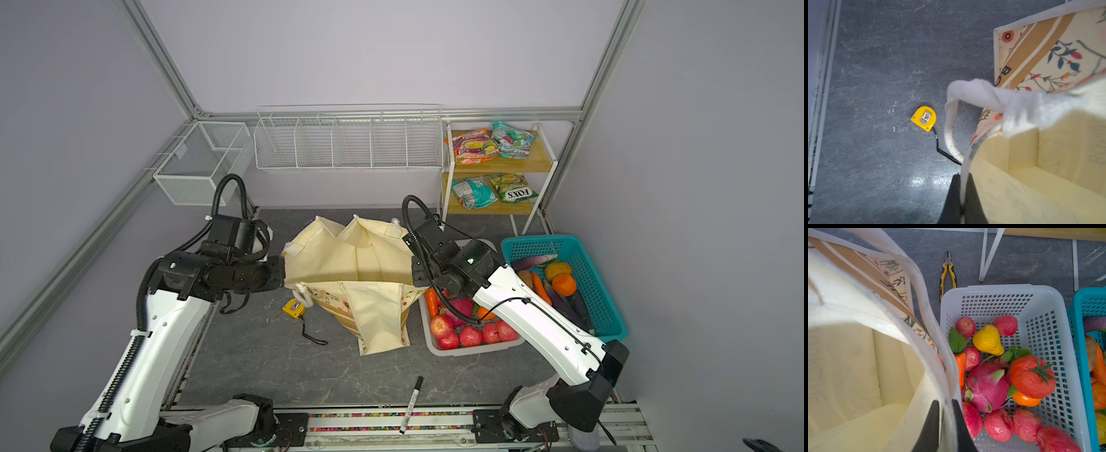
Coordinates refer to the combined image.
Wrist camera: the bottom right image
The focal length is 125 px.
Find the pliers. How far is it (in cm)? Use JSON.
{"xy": [947, 260], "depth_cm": 41.2}
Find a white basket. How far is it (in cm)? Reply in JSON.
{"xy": [995, 290], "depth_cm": 28.4}
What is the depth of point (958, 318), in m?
0.364
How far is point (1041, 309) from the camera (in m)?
0.303
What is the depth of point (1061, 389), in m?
0.255
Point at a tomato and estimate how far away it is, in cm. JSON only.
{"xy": [1032, 377], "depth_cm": 22.8}
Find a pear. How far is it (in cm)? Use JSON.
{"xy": [987, 340], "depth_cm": 29.7}
